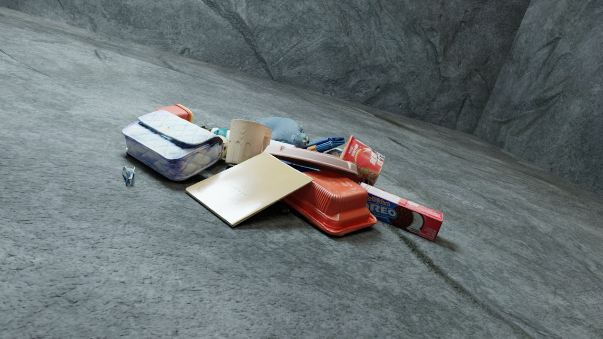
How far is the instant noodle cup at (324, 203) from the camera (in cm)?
91.8
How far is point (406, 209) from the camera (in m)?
0.98
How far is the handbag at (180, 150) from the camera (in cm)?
91.3
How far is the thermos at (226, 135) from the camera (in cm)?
112.9
